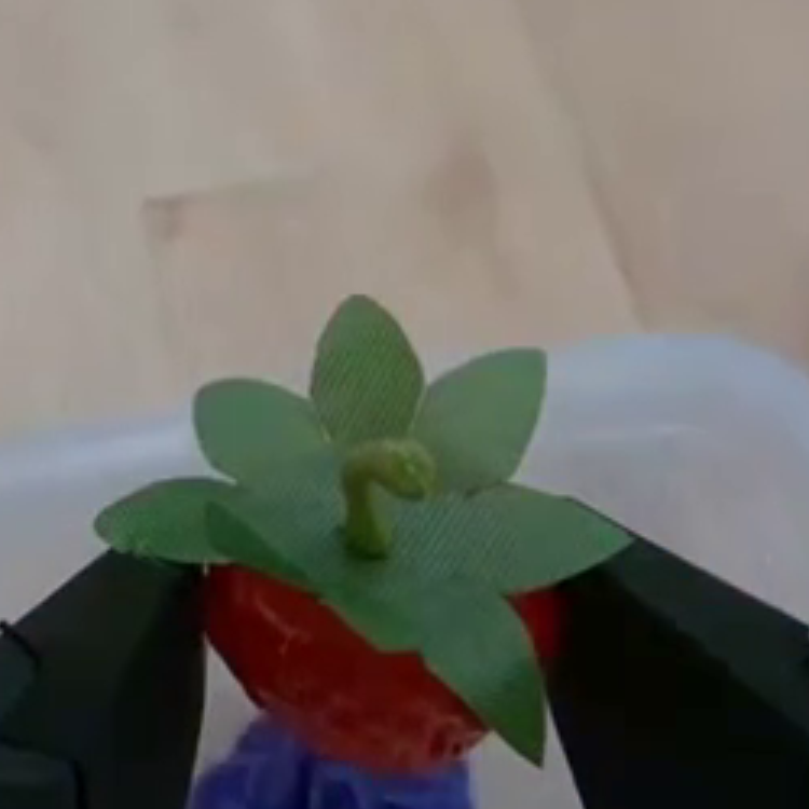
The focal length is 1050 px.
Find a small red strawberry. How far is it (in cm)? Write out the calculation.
Position in the image: (386, 558)
Opposite edges: (265, 707), (542, 360)
Size in pixels = √((542 − 265)² + (707 − 360)²) = 444 px
Real size ≈ 3.8 cm
Depth = focal length × real size / size in pixels = 1050 × 3.8 / 444 = 9.0 cm
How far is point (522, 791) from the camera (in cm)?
17.2
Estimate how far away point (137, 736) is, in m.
0.072
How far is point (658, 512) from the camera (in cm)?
19.5
